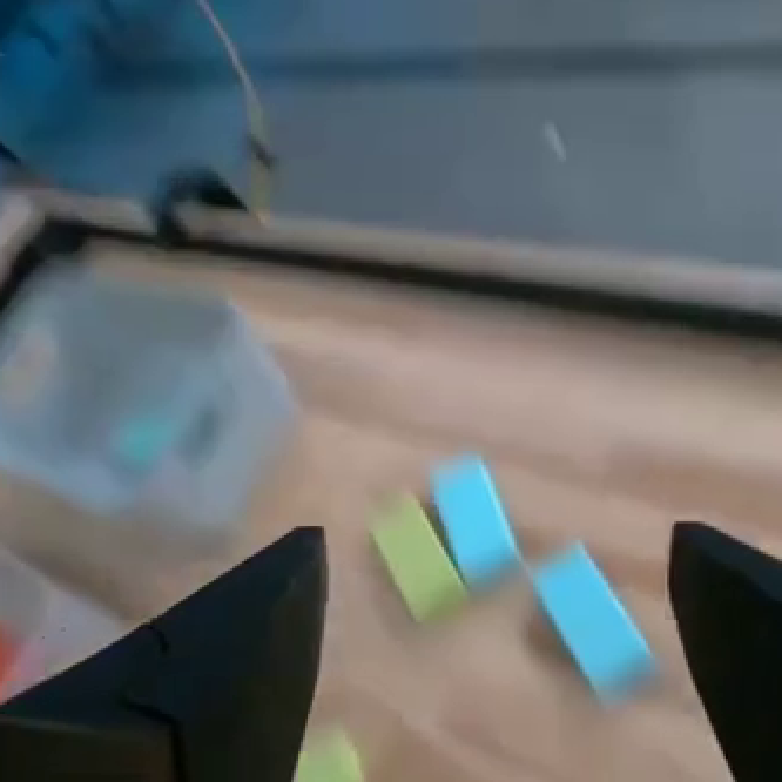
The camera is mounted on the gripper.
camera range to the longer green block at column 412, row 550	0.390 m
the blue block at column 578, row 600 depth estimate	0.345 m
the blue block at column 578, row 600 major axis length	0.065 m
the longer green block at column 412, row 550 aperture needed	0.030 m
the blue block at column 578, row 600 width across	0.030 m
